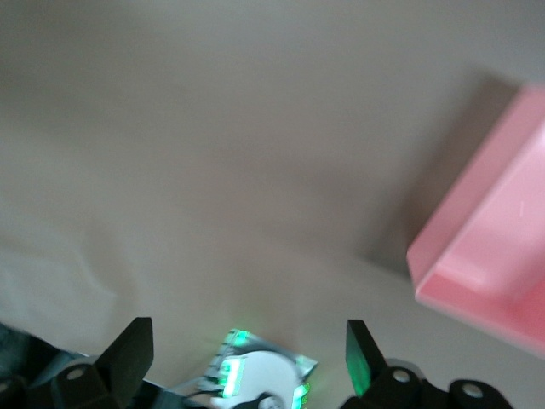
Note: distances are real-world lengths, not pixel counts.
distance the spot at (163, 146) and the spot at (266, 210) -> 19.9 centimetres
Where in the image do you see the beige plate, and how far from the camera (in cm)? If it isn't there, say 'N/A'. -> N/A
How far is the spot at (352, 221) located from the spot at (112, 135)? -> 42.0 centimetres
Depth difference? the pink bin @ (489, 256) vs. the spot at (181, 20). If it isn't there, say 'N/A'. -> 9.3 centimetres
